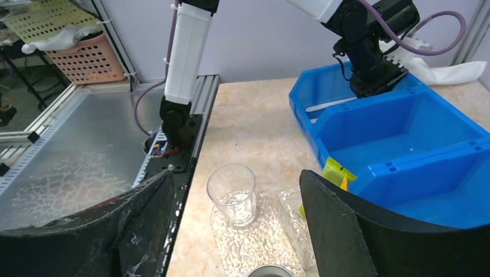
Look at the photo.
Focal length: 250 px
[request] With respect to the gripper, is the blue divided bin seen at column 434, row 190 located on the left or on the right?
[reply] right
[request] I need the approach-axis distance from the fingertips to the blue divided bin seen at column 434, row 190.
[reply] approx. 12.9cm
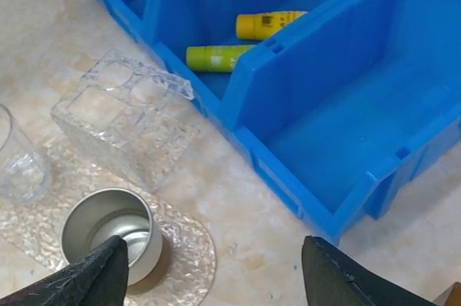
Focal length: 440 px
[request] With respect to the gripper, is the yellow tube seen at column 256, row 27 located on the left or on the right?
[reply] right
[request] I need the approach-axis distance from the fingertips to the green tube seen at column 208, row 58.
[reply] approx. 35.0cm
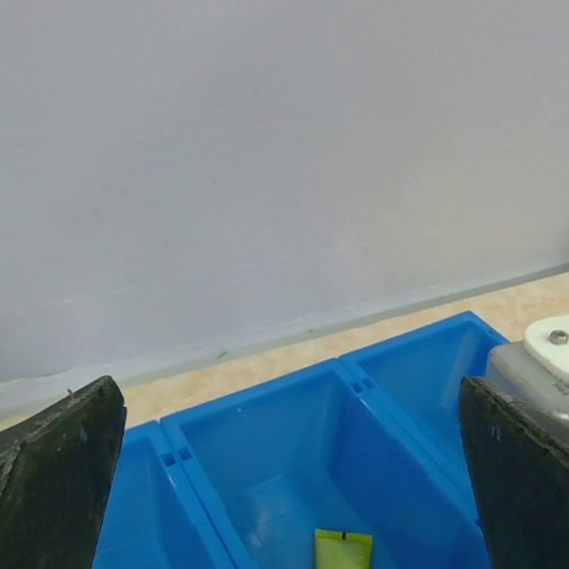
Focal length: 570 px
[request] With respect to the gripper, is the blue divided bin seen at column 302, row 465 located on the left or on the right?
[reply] right
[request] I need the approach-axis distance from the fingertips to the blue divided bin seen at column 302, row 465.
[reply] approx. 14.6cm
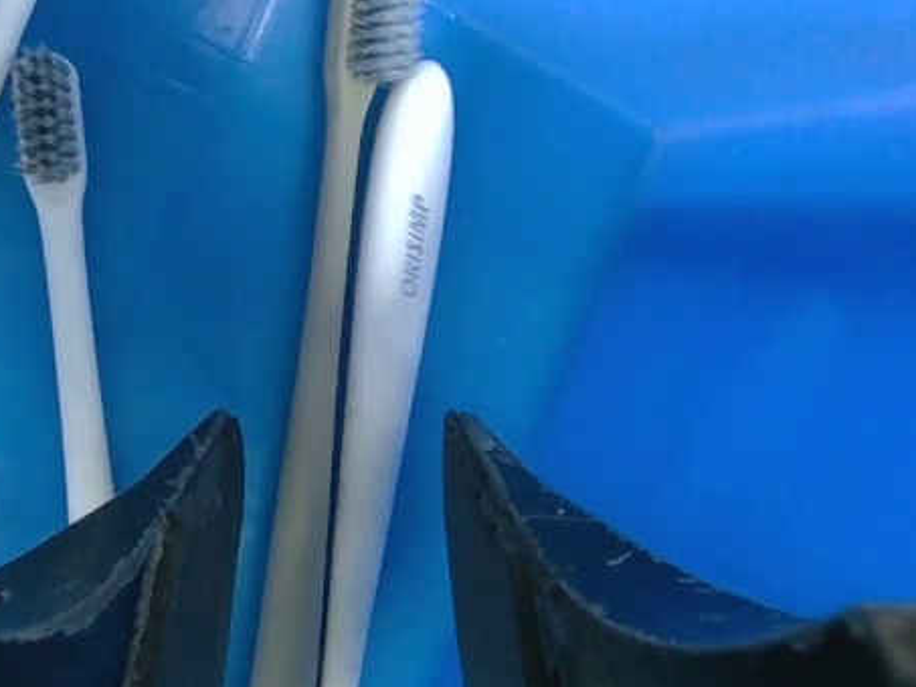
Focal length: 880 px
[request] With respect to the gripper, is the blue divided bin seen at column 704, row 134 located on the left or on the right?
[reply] right
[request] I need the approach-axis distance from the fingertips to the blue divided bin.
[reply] approx. 6.4cm
